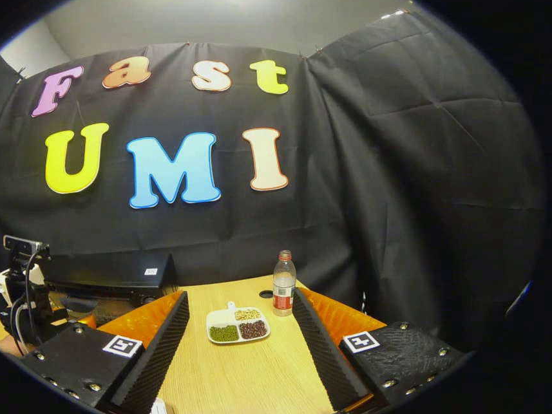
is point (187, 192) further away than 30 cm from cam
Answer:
yes
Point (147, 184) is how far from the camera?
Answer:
60.7 cm
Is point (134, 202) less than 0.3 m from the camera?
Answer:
no
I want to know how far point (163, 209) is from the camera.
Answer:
63.0 cm
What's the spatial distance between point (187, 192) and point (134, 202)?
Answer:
19.5 cm
